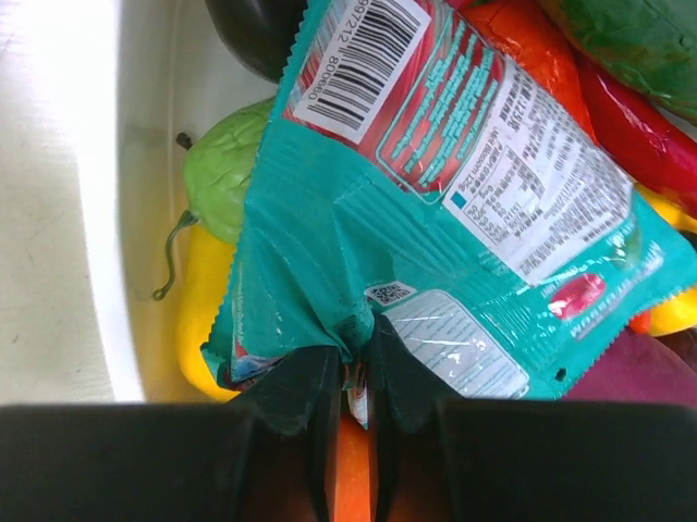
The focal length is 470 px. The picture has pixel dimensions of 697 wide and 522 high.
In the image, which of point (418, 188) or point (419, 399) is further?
point (418, 188)

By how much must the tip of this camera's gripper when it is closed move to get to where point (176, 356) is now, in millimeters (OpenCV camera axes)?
(-61, 15, 17)

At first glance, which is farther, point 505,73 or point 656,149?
point 656,149

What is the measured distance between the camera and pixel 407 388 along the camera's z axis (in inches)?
3.26

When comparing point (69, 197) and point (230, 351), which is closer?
point (230, 351)

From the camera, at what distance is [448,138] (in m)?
0.117

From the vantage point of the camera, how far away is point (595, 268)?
0.142m

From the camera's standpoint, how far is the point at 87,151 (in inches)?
4.32

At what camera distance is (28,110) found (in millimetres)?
167

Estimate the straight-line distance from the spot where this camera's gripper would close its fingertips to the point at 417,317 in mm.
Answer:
27

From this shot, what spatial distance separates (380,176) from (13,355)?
18.6cm

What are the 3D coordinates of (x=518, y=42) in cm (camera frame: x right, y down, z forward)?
(5.4, -6.9, 14.8)

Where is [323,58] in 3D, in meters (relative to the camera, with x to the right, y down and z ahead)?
(-0.005, -0.046, 0.108)

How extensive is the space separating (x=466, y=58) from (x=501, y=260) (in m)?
0.054

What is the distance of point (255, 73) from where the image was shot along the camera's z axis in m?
0.157

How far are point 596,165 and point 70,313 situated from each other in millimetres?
209

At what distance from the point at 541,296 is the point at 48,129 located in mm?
179

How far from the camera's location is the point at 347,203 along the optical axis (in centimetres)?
11.1

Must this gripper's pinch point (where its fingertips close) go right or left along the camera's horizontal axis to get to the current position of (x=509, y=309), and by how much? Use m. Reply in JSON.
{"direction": "right", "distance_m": 0.045}

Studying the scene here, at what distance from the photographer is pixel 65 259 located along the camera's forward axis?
19.4cm

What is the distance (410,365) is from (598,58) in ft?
0.374

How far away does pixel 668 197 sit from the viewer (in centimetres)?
18.6

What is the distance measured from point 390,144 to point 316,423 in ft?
0.224

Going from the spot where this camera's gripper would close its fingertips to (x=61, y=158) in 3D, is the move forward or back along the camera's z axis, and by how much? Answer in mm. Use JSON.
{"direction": "forward", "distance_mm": 28}

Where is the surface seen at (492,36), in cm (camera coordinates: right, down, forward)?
(4.5, -7.1, 14.6)

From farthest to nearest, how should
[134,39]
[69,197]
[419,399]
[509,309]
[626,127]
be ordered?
[69,197] → [626,127] → [509,309] → [134,39] → [419,399]

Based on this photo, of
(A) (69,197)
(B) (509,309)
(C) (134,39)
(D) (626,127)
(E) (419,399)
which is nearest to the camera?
(E) (419,399)
